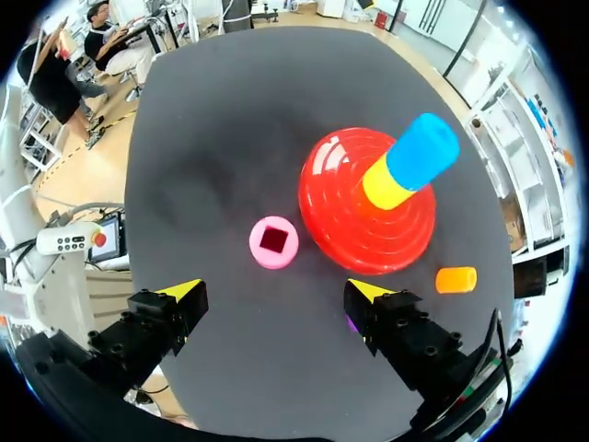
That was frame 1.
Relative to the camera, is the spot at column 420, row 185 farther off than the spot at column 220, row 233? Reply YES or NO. NO
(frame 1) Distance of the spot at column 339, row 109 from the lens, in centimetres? approx. 24.3 centimetres
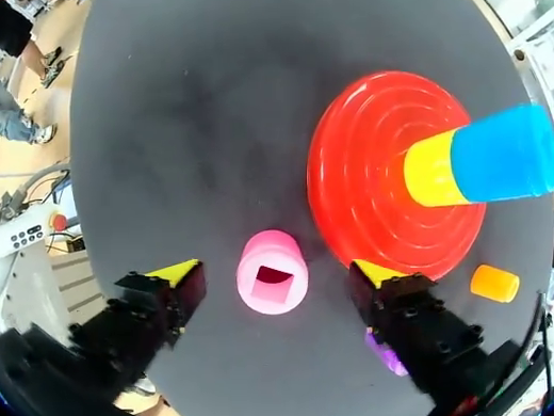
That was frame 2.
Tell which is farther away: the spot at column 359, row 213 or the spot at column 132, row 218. the spot at column 132, row 218
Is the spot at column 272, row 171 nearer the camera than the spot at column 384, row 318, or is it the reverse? the spot at column 384, row 318
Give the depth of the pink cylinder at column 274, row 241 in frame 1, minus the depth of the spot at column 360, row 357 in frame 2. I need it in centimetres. -2.6 centimetres
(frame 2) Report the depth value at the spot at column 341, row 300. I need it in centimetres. approx. 15.9 centimetres
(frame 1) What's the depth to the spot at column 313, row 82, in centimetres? approx. 25.9 centimetres
